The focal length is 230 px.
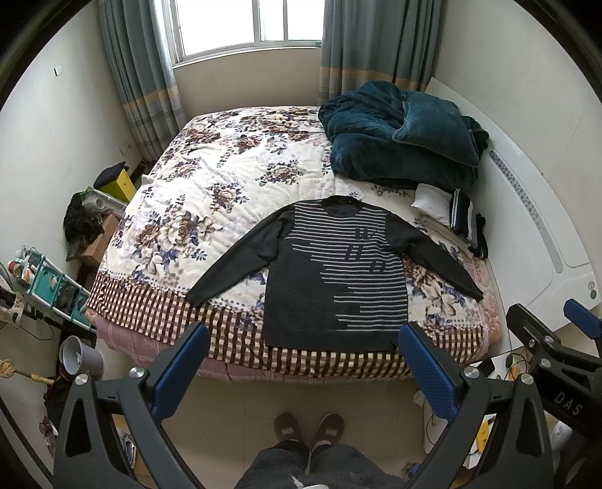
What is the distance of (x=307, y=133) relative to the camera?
921 millimetres

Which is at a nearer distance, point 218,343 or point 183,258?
point 218,343

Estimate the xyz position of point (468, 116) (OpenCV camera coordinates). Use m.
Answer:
(0.603, -0.508, 0.567)

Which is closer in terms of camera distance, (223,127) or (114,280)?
(114,280)

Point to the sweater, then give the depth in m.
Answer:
(334, 274), 0.468 m

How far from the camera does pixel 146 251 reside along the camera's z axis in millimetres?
556

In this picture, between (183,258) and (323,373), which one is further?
(183,258)

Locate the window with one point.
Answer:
(248, 18)

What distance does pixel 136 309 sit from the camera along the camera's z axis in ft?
1.461

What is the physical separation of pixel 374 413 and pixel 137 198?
1.319 metres

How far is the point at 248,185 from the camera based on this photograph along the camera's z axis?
738mm

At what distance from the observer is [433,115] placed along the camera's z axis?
1.682ft

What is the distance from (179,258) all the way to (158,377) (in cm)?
53.5

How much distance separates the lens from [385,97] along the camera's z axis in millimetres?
728

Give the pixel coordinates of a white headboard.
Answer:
[534,210]

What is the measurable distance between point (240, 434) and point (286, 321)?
28.46 inches

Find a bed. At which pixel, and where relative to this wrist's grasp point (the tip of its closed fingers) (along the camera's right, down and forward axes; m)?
(211, 196), offset (-0.318, -0.232, 0.587)

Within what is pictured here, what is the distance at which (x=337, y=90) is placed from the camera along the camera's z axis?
114.3 centimetres

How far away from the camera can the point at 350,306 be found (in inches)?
16.59

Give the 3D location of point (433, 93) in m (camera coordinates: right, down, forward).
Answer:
(0.684, -0.853, 0.856)

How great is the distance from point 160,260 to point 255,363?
38.4cm
